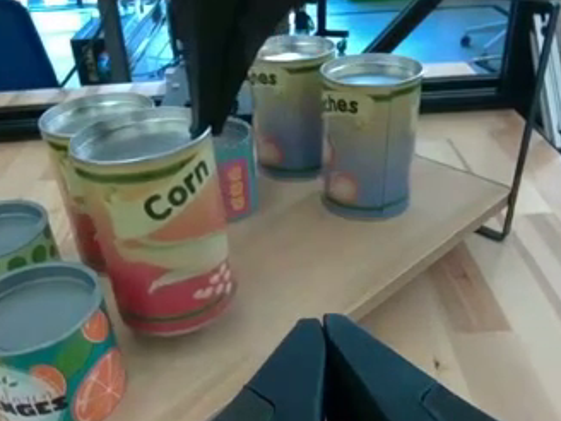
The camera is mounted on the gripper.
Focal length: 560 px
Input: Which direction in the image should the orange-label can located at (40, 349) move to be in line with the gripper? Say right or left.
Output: right
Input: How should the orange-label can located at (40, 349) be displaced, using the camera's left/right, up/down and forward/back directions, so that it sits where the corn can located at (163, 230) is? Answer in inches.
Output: right by 1.7; up by 2.0; forward by 1.4
